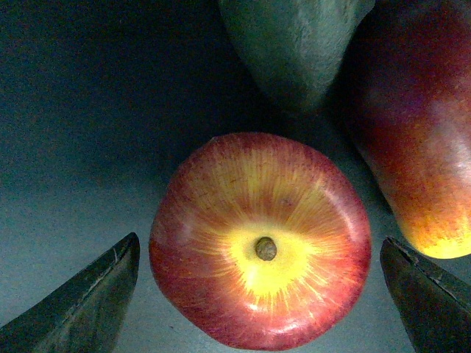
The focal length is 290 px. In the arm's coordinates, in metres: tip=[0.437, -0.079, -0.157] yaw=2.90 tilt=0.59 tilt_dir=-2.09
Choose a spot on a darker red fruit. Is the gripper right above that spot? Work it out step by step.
Darker red fruit: pixel (412, 132)
Going straight down, the gripper lands at: (258, 245)
Gap right in the image: about 0.058 m
Gap up in the image: about 0.042 m
Image right, in the arm's axes = (cos(yaw), sin(yaw)) = (cos(2.90), sin(2.90)) = (-0.971, 0.239)
Image up, in the arm's axes = (-sin(yaw), cos(yaw)) = (-0.239, -0.971)
Move = gap right * image right + gap up * image up = 0.058 * (-0.971, 0.239) + 0.042 * (-0.239, -0.971) = (-0.066, -0.027) m
New position = tip + move = (0.437, -0.079) + (-0.066, -0.027) = (0.371, -0.106) m
Distance to move = sqrt((-0.066)^2 + (-0.027)^2) = 0.071 m
Lined up (within 0.02 m)? 0.071 >= 0.02, so no
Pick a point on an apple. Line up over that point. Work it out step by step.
Apple: pixel (260, 243)
Going straight down, the gripper lands at: (258, 245)
Gap right in the image: about -0.002 m
Gap up in the image: about 0.004 m
Image right, in the arm's axes = (cos(yaw), sin(yaw)) = (cos(2.90), sin(2.90)) = (-0.971, 0.239)
Image up, in the arm's axes = (-sin(yaw), cos(yaw)) = (-0.239, -0.971)
Move = gap right * image right + gap up * image up = -0.002 * (-0.971, 0.239) + 0.004 * (-0.239, -0.971) = (0.001, -0.004) m
New position = tip + move = (0.437, -0.079) + (0.001, -0.004) = (0.438, -0.083) m
Distance to move = sqrt(0.001^2 + (-0.004)^2) = 0.004 m
Lined up to begin with (within 0.02 m)? 0.004 < 0.02, so yes
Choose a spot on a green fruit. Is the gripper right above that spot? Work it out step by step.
Green fruit: pixel (294, 44)
Going straight down, the gripper lands at: (258, 245)
Gap right in the image: about 0.012 m
Gap up in the image: about 0.071 m
Image right, in the arm's axes = (cos(yaw), sin(yaw)) = (cos(2.90), sin(2.90)) = (-0.971, 0.239)
Image up, in the arm's axes = (-sin(yaw), cos(yaw)) = (-0.239, -0.971)
Move = gap right * image right + gap up * image up = 0.012 * (-0.971, 0.239) + 0.071 * (-0.239, -0.971) = (-0.029, -0.066) m
New position = tip + move = (0.437, -0.079) + (-0.029, -0.066) = (0.408, -0.145) m
Distance to move = sqrt((-0.029)^2 + (-0.066)^2) = 0.072 m
Lined up (within 0.02 m)? 0.072 >= 0.02, so no
